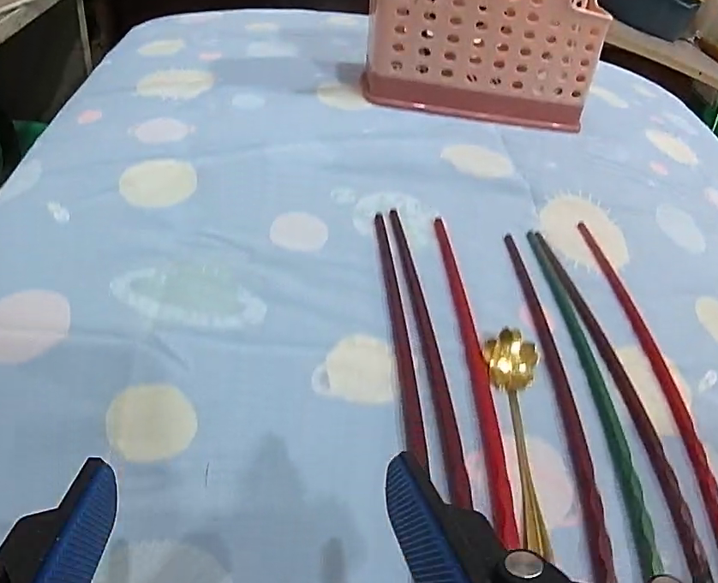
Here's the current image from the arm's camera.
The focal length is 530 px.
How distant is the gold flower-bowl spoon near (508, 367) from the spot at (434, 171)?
0.150 m
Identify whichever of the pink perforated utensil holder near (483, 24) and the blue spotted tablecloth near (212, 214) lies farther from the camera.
the pink perforated utensil holder
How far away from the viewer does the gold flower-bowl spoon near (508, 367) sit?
0.220 m
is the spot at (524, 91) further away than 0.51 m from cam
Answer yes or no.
no
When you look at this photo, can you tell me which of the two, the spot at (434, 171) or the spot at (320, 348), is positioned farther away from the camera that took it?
the spot at (434, 171)
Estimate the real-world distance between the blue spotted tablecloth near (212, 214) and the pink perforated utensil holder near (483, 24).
0.240 m
